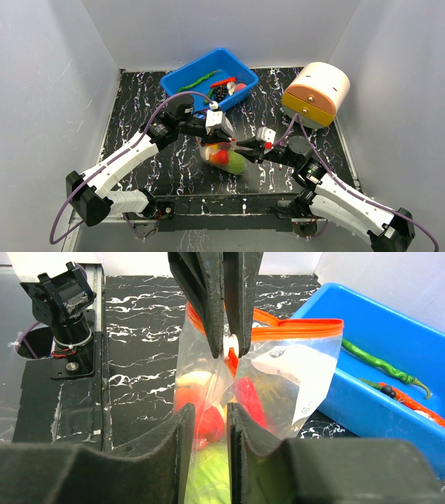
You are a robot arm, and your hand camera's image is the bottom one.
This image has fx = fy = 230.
**Question:** How far is the spot at (x=337, y=273) to the tub at (x=362, y=410)?
[A] 16 cm
[B] 115 cm
[C] 31 cm
[D] 60 cm
**Answer:** [D]

**Question:** How far into the scene is the tub at (x=362, y=410), counting from the camera?
[A] 37 cm
[B] 57 cm
**Answer:** [A]

**Question:** how far away is the spot at (x=284, y=299) from the spot at (x=319, y=466)
[A] 74 cm
[B] 104 cm
**Answer:** [A]

**Question:** How much distance separates the camera from the spot at (x=158, y=411)?
[A] 318 cm
[B] 39 cm
[C] 79 cm
[D] 159 cm
**Answer:** [B]

